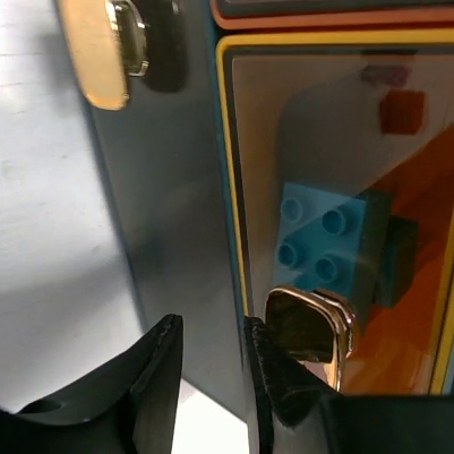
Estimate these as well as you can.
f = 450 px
In this photo, which edge of the light blue lego located at (331,238) faces toward the gold handle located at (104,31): left or right?
Left.

Turn the photo upside down with a half-turn. Is the gold handle then to the left or right of the light blue lego located at (331,238)?
Right.

Trimming the image from the bottom edge upward, which of the light blue lego located at (331,238) or the gold handle stays visible longer?
The gold handle.

